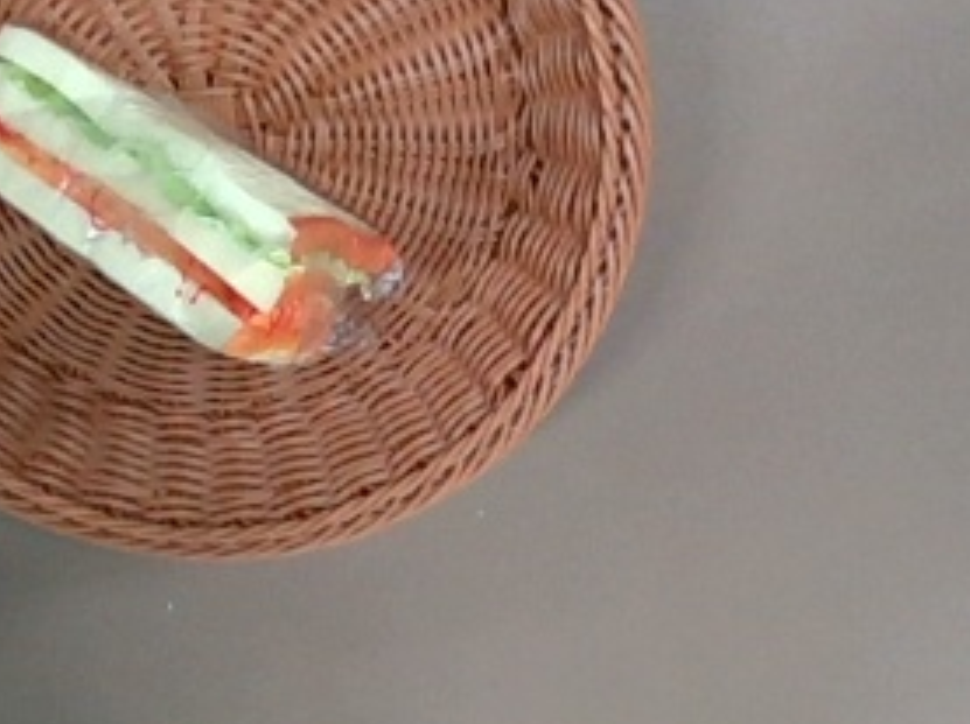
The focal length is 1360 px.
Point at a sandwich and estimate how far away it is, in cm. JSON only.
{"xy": [173, 201], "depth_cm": 41.7}
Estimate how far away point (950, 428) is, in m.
0.54
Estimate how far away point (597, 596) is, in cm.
56.3
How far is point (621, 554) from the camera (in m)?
0.56
